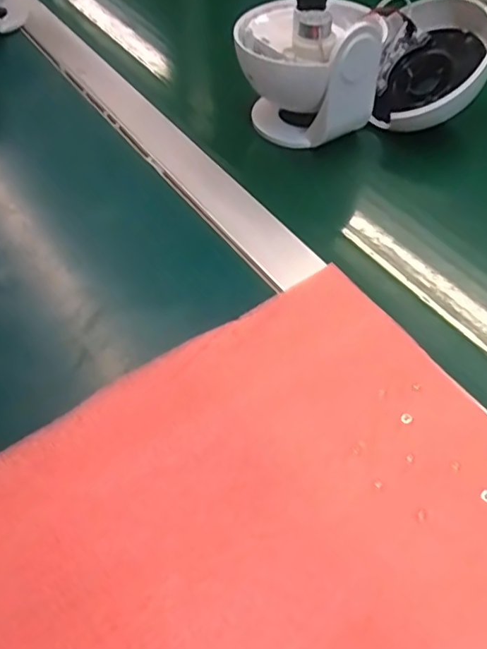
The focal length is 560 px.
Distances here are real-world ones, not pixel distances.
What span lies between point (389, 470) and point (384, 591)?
0.058 metres

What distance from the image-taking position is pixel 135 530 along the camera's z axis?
271mm

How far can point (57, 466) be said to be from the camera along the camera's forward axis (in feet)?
0.952

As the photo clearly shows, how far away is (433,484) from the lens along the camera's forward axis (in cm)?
27.8

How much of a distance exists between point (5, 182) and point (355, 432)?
0.359 m

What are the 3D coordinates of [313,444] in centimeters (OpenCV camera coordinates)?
(3.7, 6.3, 29.6)

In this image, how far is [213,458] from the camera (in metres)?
0.291

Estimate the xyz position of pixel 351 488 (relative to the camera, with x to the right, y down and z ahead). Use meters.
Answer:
(0.054, 0.082, 0.280)

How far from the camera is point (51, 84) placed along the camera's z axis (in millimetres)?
543

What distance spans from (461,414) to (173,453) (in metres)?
0.153

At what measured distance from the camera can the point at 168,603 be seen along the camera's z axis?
0.248 meters

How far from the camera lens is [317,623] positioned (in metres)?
0.241

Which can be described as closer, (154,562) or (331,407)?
(154,562)

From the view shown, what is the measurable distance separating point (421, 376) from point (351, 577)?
118 millimetres

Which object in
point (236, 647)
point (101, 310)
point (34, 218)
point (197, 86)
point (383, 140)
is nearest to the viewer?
point (236, 647)

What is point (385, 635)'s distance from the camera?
0.238 m

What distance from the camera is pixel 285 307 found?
352mm

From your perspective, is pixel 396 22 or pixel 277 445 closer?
pixel 277 445

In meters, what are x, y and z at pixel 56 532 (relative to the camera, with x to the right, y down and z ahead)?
(-0.091, 0.102, 0.272)

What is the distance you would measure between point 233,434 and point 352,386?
0.238 ft

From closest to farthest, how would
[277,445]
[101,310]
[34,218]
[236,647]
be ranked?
[236,647]
[277,445]
[101,310]
[34,218]

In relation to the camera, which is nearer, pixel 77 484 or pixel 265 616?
pixel 265 616
